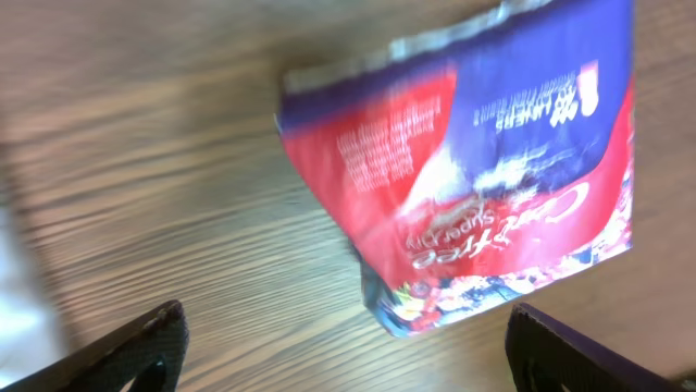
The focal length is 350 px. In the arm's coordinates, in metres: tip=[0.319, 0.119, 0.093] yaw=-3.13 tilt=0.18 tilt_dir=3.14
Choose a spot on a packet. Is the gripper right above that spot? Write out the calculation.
Packet: at (458, 134)
Where the gripper would land: (311, 183)
Offset right in the picture ~ 0.045 m
Offset up in the picture ~ 0.039 m
Picture right, in the arm's axes = (cos(yaw), sin(yaw)) = (cos(-3.13), sin(-3.13)) = (-1.000, -0.012)
Picture up, in the arm's axes = (-sin(yaw), cos(yaw)) = (0.012, -1.000)
Move = offset right * picture right + offset up * picture up = 0.045 * (-1.000, -0.012) + 0.039 * (0.012, -1.000) = (-0.045, -0.040) m
New position = tip + move = (0.319, 0.119) + (-0.045, -0.040) = (0.274, 0.079) m
Length of the move = sqrt((-0.045)**2 + (-0.040)**2) = 0.060 m
Lined up (within 0.02 m)? 0.060 >= 0.02, so no
